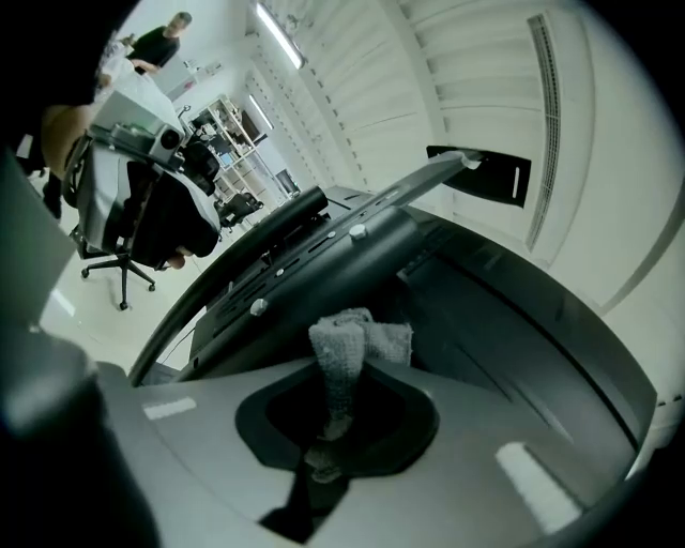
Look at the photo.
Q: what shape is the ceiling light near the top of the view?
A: It's a long, straight, narrow strip.
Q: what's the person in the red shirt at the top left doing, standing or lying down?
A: Shirt is black; they look upright.
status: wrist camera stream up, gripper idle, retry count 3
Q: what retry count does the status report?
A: The status reports a retry count of 3.
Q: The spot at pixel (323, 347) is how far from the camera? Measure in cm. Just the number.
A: 8.1
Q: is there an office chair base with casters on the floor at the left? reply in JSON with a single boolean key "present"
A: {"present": true}
